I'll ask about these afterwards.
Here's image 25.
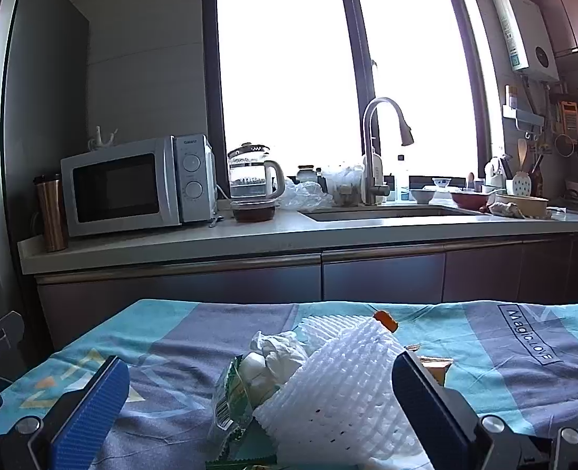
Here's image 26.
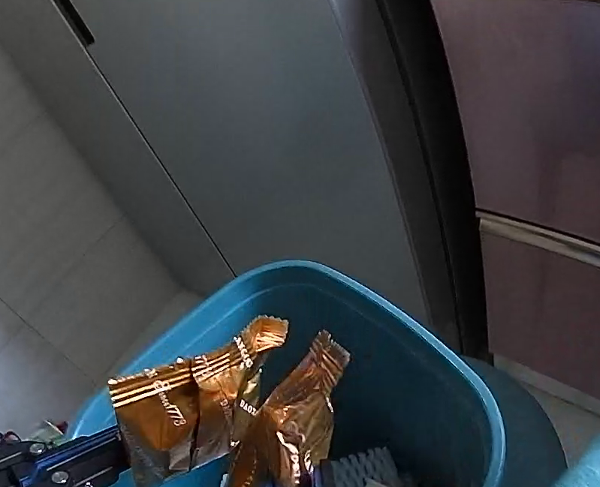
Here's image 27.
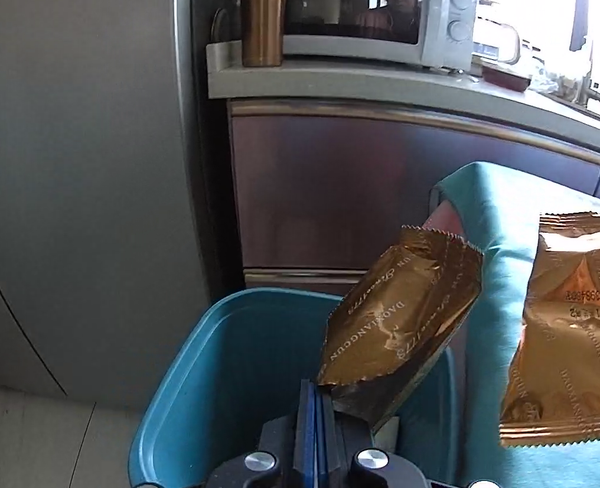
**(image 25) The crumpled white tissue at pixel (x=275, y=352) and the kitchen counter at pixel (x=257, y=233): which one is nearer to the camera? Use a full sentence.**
Between the crumpled white tissue at pixel (x=275, y=352) and the kitchen counter at pixel (x=257, y=233), the lens is nearest to the crumpled white tissue.

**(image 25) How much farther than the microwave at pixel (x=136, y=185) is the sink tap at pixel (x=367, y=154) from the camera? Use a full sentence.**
The distance from the camera to the sink tap at pixel (x=367, y=154) exceeds that to the microwave at pixel (x=136, y=185) by 40.4 centimeters.

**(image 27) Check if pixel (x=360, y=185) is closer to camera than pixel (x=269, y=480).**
no

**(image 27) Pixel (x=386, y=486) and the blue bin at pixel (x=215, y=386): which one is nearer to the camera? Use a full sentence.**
Out of pixel (x=386, y=486) and the blue bin at pixel (x=215, y=386), closest to the camera is pixel (x=386, y=486).

